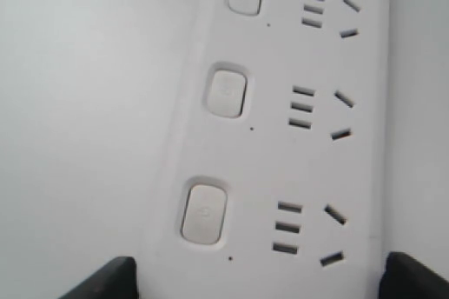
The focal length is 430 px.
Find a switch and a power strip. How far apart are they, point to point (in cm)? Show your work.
Switch: at (201, 228), depth ≈ 12.2 cm
Power strip: at (260, 255), depth ≈ 12.2 cm
Offset across the image ≈ 1.8 cm
Depth offset = 12.2 - 12.2 = 0.0 cm
Total distance = √(offset across the image² + depth offset²) = √(1.8² + 0.0²) = 1.8 cm
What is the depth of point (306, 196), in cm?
13.0
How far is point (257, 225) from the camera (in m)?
0.125
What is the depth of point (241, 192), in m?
0.127
